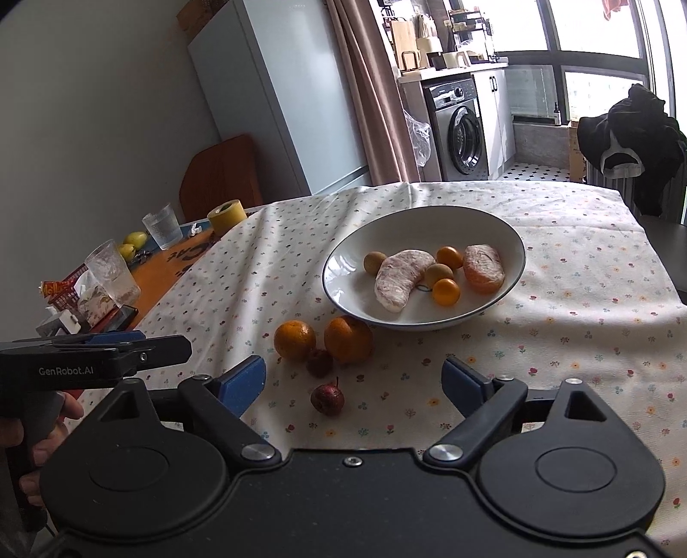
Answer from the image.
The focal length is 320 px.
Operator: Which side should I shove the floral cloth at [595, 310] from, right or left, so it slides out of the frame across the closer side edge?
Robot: left
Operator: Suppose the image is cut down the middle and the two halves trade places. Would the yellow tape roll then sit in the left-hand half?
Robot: no
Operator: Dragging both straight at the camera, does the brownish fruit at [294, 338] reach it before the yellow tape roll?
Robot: yes
